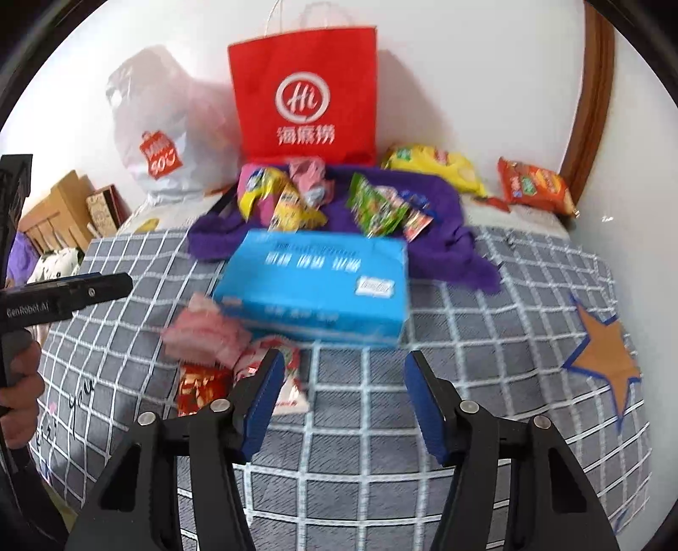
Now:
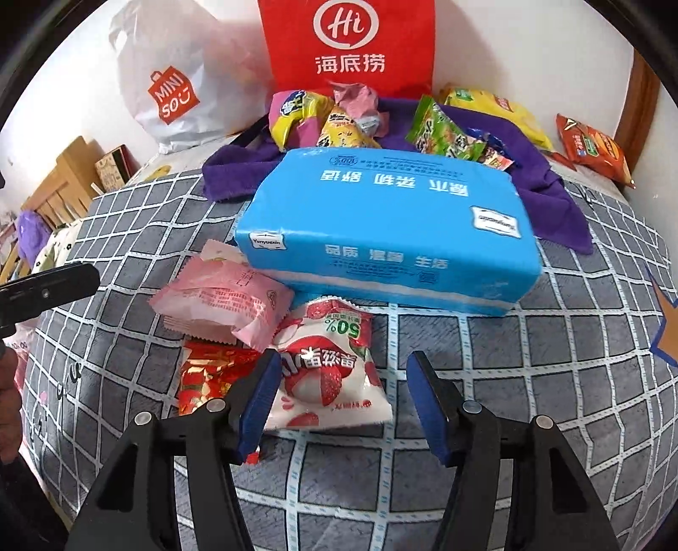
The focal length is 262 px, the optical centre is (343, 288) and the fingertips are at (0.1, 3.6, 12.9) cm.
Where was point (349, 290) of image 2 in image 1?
[287, 331]
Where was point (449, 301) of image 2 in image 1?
[353, 339]
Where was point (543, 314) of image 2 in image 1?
[433, 346]
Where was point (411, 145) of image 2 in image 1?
[348, 211]
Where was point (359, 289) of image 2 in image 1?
[293, 330]
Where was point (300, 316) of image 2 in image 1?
[255, 348]
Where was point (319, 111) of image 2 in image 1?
[275, 188]
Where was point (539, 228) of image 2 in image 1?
[444, 277]
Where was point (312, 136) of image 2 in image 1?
[268, 211]
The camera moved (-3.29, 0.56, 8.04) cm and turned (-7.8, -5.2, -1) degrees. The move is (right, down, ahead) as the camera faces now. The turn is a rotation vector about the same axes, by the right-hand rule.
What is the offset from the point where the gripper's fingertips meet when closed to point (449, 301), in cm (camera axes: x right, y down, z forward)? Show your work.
In image 1: (353, 339)
Lens distortion: too large to triangulate
Depth by eye ≈ 13.6 cm
Right of the camera ≈ 5.9 cm
Down from the camera ≈ 0.7 cm
From the fingertips = (right, down, depth) - fingertips = (5.9, 0.7, 13.6) - (0.1, 3.6, 12.9) = (5.8, -2.9, 0.7) cm
If I closed now, would that point be between the fingertips? no
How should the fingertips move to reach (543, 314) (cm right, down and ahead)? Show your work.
In image 1: (433, 346)
Lens distortion: too large to triangulate
Depth by eye ≈ 13.8 cm
Right of the camera ≈ 13.5 cm
Down from the camera ≈ 1.8 cm
From the fingertips = (right, down, depth) - fingertips = (13.5, 1.8, 13.8) - (0.1, 3.6, 12.9) = (13.4, -1.8, 0.9) cm
If I closed now, would that point be between the fingertips? no
